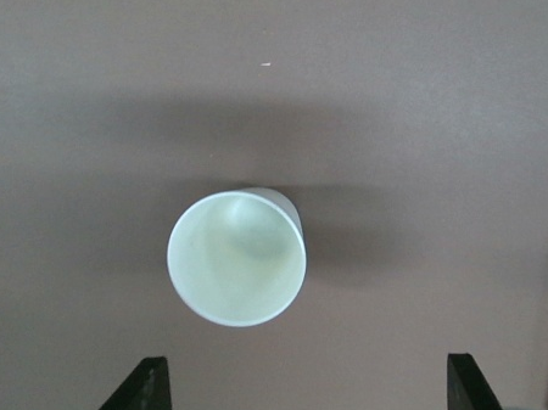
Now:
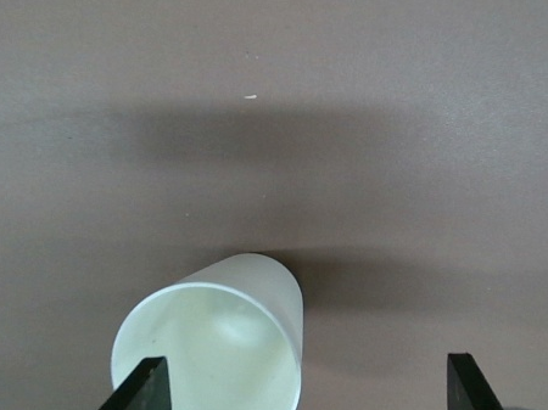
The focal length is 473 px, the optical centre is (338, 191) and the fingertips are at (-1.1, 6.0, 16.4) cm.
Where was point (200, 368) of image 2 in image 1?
[222, 270]
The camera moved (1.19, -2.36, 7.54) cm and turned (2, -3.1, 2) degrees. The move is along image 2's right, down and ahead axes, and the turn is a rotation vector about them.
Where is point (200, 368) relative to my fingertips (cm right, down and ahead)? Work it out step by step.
In image 1: (222, 270)
Lens distortion: small
Without the rotation = (222, 270) rotated by (-2, 3.1, -2) degrees = (251, 290)
Shift in y = 290 - 368 = -78 px
Pixels from centre = 290 - 191 = 99 px
Depth = (focal length · move down - pixels from centre · move ahead) / shift = (473 · (-2.36) - 99 · 7.54) / (-78) = (-1116.28 - 746.46) / (-78) = -1862.74 / (-78) = 23.9 cm
Right of the camera = (x - centre x) · depth / focal length = (200 - 338) · 23.9 / 473 = -7.0 cm
Down from the camera = (y - centre y) · depth / focal length = (368 - 191) · 23.9 / 473 = 8.9 cm
Offset = (right, down, depth) - fingertips = (-7.0, 8.9, 23.9) - (-1.1, 6.0, 16.4) = (-5.9, 2.9, 7.5) cm
Would the fingertips close on that exact spot? no
